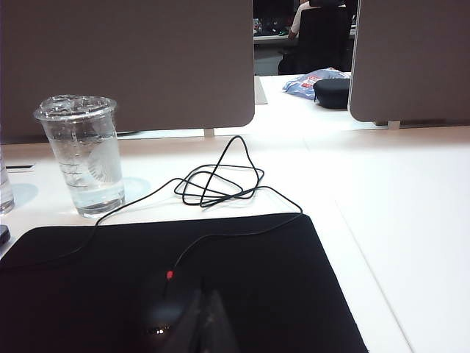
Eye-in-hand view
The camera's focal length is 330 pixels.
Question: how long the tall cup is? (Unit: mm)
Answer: 160

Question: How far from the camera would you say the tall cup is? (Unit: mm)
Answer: 414

